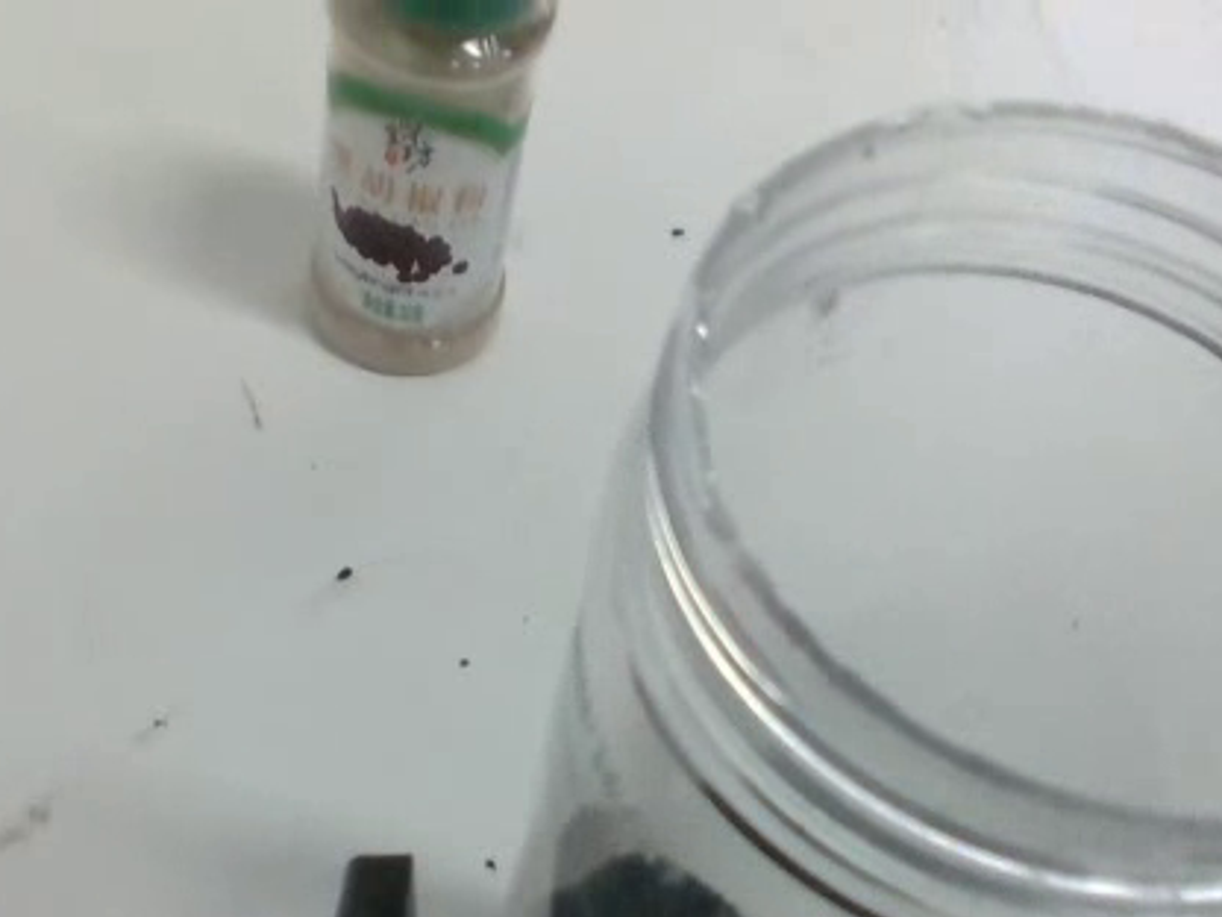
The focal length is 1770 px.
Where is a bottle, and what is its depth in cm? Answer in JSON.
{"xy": [427, 74], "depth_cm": 28.5}
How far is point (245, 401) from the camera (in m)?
0.34
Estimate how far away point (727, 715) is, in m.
0.12
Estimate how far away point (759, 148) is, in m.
0.39
